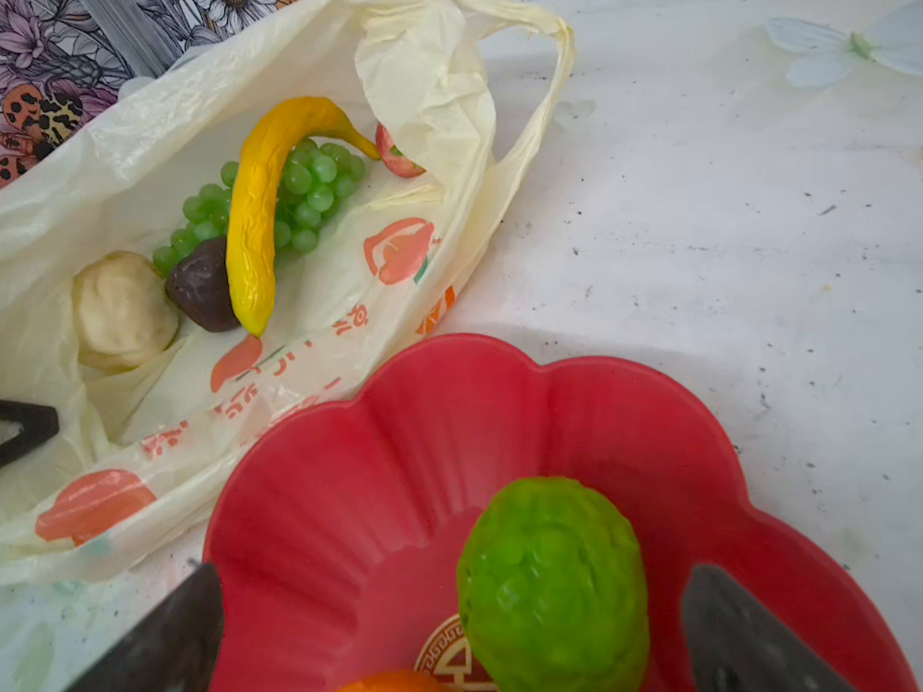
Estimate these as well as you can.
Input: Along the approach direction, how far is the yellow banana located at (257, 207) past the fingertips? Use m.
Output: 0.258 meters
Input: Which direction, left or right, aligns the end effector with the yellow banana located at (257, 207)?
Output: Left
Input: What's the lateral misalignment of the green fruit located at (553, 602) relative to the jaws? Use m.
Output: Right 0.031 meters
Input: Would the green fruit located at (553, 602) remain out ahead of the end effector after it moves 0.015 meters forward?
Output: Yep
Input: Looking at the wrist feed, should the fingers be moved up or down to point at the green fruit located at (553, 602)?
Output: Down
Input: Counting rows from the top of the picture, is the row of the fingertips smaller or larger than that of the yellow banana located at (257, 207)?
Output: Larger
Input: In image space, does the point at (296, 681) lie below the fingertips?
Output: Yep
